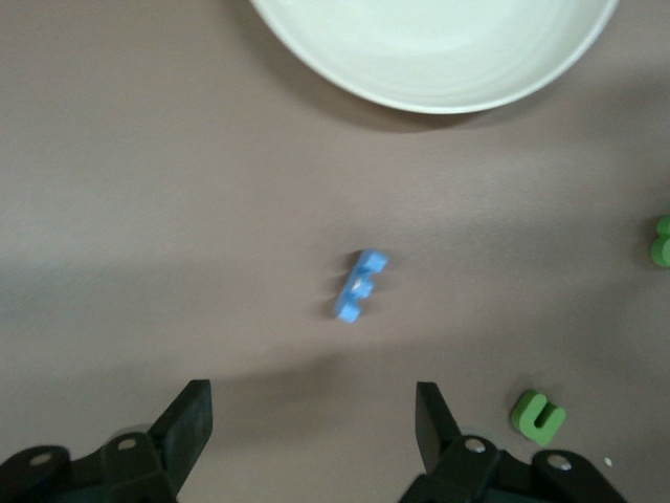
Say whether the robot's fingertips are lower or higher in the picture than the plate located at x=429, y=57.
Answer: In the picture, the robot's fingertips appear lower than the plate located at x=429, y=57.
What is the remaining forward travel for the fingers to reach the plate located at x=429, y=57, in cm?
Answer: That'd be 6.0 cm.
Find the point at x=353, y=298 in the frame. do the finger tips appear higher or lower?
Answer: In the frame, the finger tips appear lower than the point at x=353, y=298.
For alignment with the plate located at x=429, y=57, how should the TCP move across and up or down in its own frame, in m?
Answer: Shift 0.058 m to the right and 0.161 m up.
